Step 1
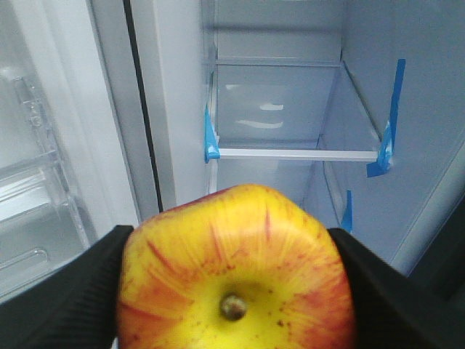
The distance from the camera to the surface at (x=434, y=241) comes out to 49.3 centimetres.
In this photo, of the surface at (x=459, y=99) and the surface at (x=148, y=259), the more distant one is the surface at (x=459, y=99).
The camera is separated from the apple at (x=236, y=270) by 8.7 centimetres.
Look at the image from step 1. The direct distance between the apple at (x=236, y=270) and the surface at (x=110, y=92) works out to 21.8 centimetres.
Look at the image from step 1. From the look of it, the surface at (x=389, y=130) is 58.9 centimetres from the camera.
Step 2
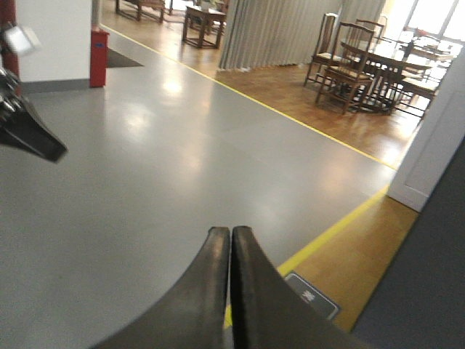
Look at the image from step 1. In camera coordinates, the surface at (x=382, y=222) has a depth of 60.3 centimetres.
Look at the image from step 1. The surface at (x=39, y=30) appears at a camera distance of 18.8 centimetres.
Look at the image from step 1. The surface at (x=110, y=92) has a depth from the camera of 26.9 centimetres.
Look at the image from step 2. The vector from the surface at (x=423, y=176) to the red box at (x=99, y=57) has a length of 284.6 centimetres.
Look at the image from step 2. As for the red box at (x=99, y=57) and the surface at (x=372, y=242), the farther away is the red box at (x=99, y=57).
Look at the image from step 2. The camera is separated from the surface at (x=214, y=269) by 8.8 centimetres.
